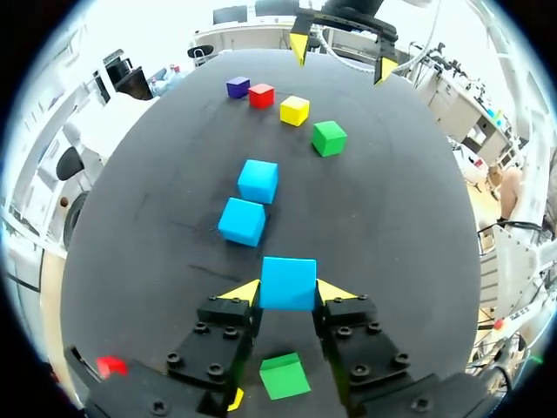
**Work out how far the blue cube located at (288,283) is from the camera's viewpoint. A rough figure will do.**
It's 10 cm away.

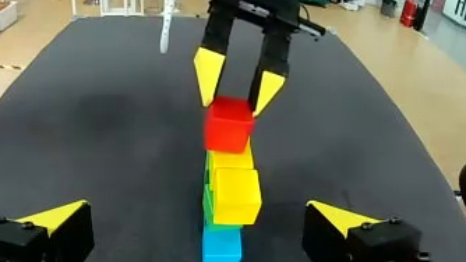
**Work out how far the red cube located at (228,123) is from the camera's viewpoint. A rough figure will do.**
It's 21 cm away.

